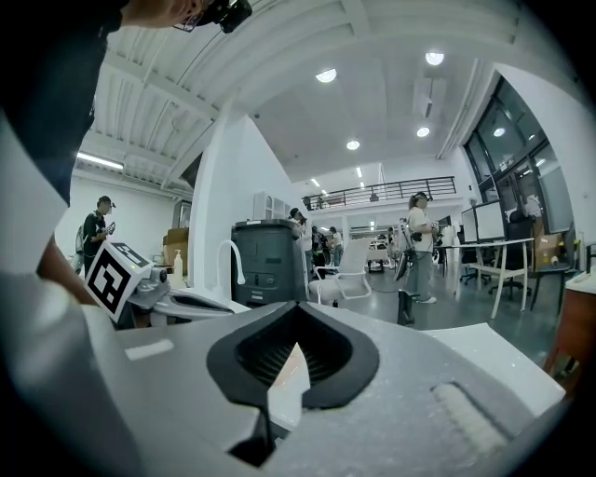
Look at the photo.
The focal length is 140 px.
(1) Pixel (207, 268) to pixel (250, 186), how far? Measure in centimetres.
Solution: approx. 188 centimetres
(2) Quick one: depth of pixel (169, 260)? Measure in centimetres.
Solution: approx. 143 centimetres
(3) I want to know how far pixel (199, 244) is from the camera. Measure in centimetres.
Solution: approx. 95 centimetres
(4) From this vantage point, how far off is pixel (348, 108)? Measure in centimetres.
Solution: approx. 352 centimetres
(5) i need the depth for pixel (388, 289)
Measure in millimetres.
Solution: approx. 2278 millimetres
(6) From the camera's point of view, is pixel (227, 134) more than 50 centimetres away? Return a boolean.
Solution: true
